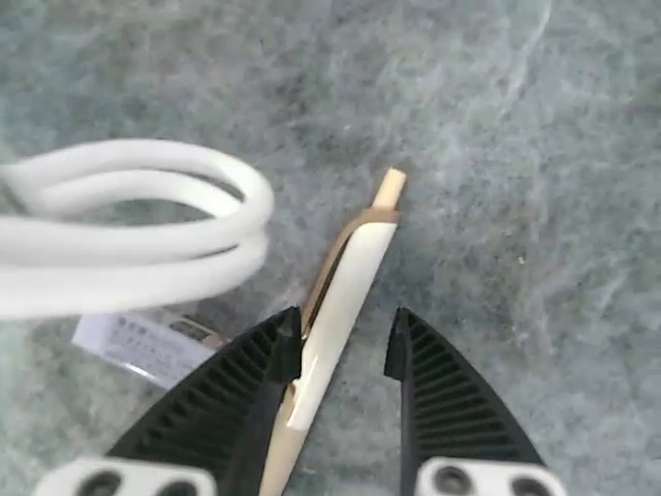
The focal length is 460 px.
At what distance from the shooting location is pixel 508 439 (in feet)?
0.279

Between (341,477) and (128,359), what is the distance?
73 millimetres

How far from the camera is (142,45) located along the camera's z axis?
136 millimetres

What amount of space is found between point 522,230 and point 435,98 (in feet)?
0.141

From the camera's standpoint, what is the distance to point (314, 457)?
14.4 centimetres

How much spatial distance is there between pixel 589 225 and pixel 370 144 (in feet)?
0.206

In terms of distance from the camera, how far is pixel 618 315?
0.416 ft

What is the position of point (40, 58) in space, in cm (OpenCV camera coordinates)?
(-9.0, -5.7, 14.0)

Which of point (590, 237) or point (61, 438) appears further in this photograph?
point (61, 438)

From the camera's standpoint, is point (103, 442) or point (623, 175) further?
point (103, 442)

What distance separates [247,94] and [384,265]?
2.47 inches

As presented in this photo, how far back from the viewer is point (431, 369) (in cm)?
10.5

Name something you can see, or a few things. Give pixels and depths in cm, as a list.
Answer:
- beige pen (351, 273): 12.7 cm

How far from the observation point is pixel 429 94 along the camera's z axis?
0.415 feet

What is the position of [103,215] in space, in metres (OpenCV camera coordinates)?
(-0.072, -0.010, 0.143)

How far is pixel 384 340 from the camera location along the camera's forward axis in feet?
0.448

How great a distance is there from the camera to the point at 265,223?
0.417 ft
